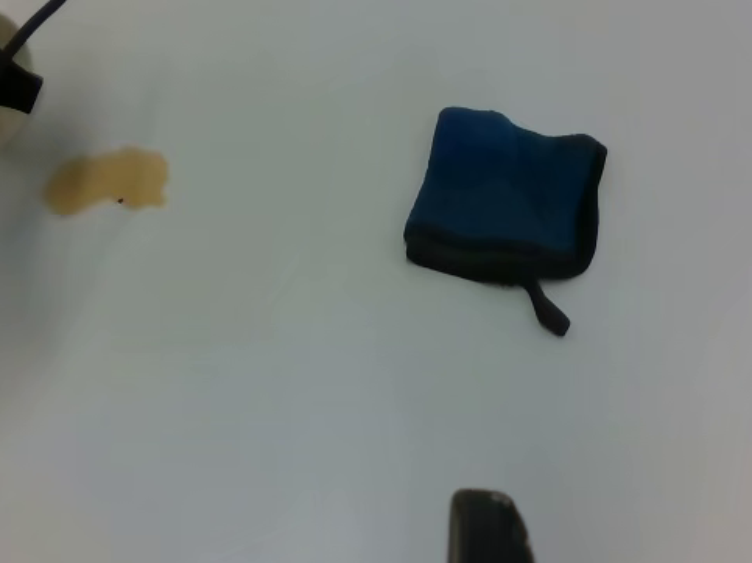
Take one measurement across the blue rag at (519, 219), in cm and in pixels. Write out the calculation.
Physical size ≈ 10.3 cm
Edges: (420, 189), (594, 242)
Apparent size = √((594 − 420)² + (242 − 189)²) = 182 px
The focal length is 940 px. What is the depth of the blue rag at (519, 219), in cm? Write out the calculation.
Depth = focal length × physical size / apparent size = 940 × 10.3 / 182 = 53.2 cm
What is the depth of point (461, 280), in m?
0.542
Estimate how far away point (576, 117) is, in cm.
60.6
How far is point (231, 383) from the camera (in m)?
0.516
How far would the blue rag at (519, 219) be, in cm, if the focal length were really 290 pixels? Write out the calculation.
Depth = focal length × physical size / apparent size = 290 × 10.3 / 182 = 16.4 cm
